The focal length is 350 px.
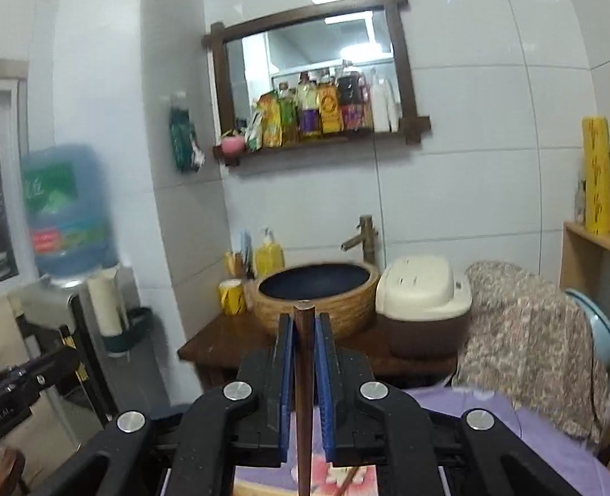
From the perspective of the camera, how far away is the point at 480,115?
0.990 meters

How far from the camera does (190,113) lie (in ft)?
3.565

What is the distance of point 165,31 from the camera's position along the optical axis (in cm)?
92.2

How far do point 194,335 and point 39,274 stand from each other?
2.014ft

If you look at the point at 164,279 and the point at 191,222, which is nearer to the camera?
the point at 164,279

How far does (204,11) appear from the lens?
112.9cm

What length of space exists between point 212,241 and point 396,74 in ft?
2.827

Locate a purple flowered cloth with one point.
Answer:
(575,462)

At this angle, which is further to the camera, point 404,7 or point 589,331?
point 404,7

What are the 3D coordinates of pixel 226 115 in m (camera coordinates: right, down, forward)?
(-0.295, -0.493, 1.201)

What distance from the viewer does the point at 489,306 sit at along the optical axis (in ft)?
2.626

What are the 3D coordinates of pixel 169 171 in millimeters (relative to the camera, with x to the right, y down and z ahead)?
(-416, -232, 984)

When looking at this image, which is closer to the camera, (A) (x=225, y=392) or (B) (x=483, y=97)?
(A) (x=225, y=392)

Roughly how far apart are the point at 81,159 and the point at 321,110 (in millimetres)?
764

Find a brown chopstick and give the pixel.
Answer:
[303, 435]

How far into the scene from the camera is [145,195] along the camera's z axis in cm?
92.8

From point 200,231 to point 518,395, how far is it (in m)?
1.078

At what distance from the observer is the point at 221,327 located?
3.626 ft

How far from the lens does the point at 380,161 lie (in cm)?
112.3
